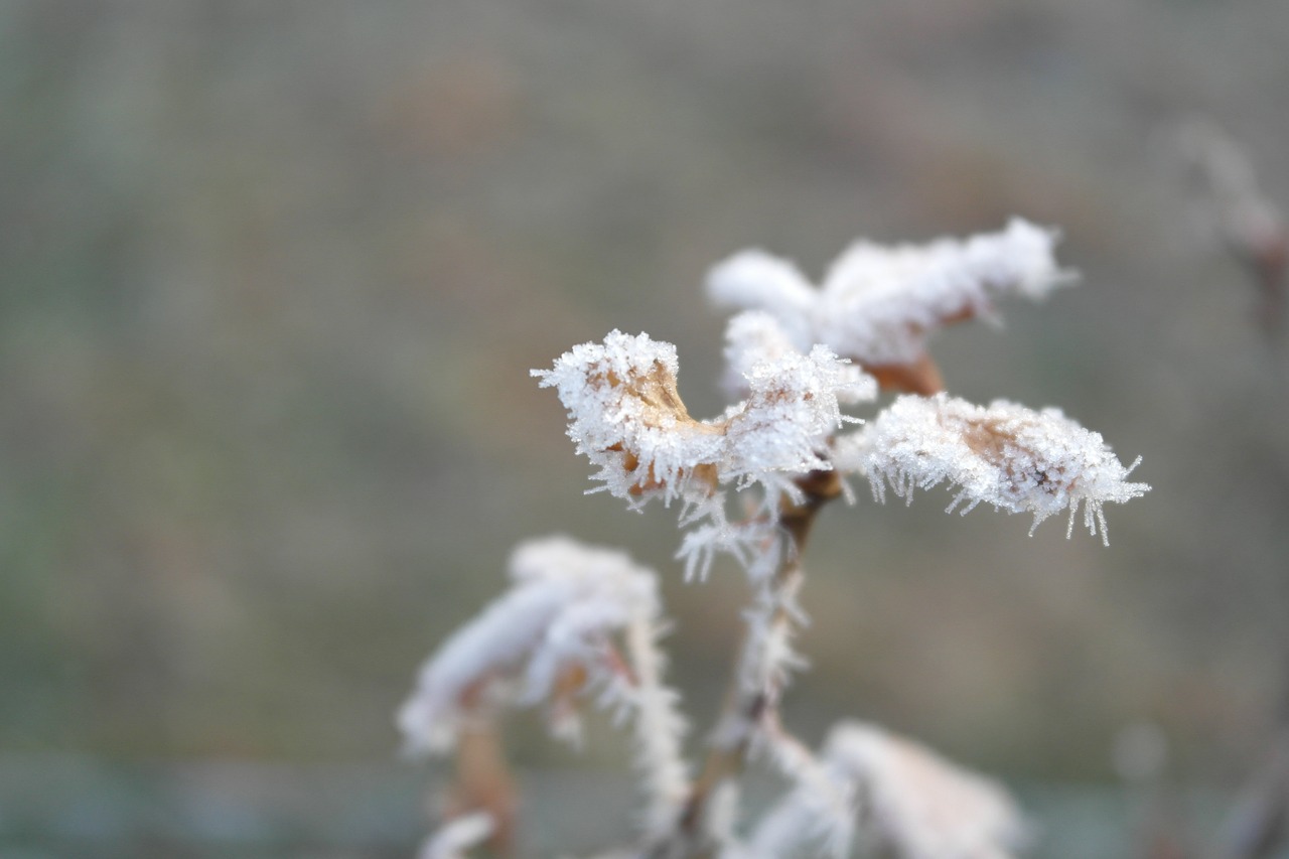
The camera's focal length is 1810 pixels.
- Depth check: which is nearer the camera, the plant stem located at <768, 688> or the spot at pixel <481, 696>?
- The plant stem located at <768, 688>
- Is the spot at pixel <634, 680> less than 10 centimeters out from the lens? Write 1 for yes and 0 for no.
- 0
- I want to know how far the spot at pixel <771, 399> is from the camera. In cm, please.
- 14.1 centimeters
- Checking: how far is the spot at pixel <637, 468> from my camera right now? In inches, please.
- 5.5 inches
